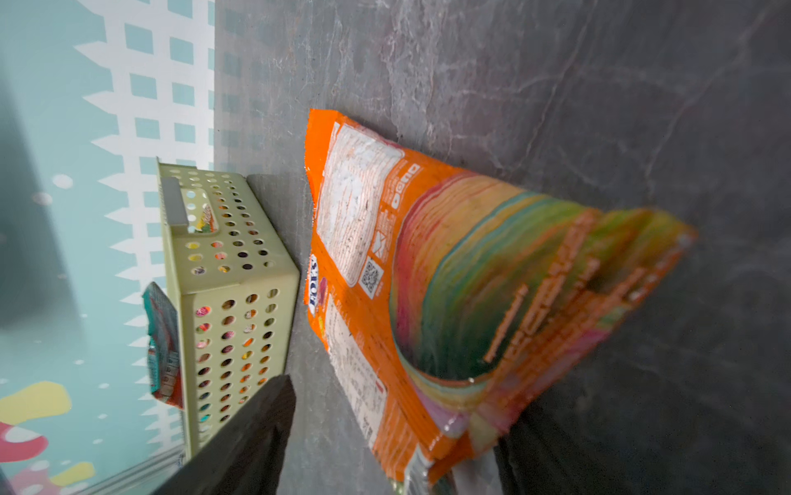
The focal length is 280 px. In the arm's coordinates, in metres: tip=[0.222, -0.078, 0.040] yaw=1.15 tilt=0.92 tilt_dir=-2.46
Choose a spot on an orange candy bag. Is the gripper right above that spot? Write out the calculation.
Orange candy bag: at (471, 279)
Where the gripper would land: (391, 398)
Error right in the image: about 0.027 m
Error up in the image: about 0.043 m
Image right, in the arm's axes = (cos(yaw), sin(yaw)) = (cos(1.15), sin(1.15)) = (0.408, 0.913)
Image up, in the arm's axes = (-sin(yaw), cos(yaw)) = (-0.913, 0.408)
Move = error right * image right + error up * image up = 0.027 * (0.408, 0.913) + 0.043 * (-0.913, 0.408) = (-0.028, 0.042) m
New position = tip + move = (0.222, -0.078) + (-0.028, 0.042) = (0.194, -0.036) m
Distance to move = sqrt((-0.028)^2 + 0.042^2) = 0.050 m
Lined up (within 0.02 m)? 0.050 >= 0.02, so no
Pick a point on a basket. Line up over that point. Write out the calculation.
Basket: at (232, 272)
Where the gripper would land: (391, 398)
Error right in the image: about -0.157 m
Error up in the image: about 0.017 m
Image right, in the arm's axes = (cos(yaw), sin(yaw)) = (cos(1.15), sin(1.15)) = (0.408, 0.913)
Image up, in the arm's axes = (-sin(yaw), cos(yaw)) = (-0.913, 0.408)
Move = error right * image right + error up * image up = -0.157 * (0.408, 0.913) + 0.017 * (-0.913, 0.408) = (-0.080, -0.136) m
New position = tip + move = (0.222, -0.078) + (-0.080, -0.136) = (0.142, -0.214) m
Distance to move = sqrt((-0.080)^2 + (-0.136)^2) = 0.158 m
Already lined up (within 0.02 m)? 0.158 >= 0.02, so no
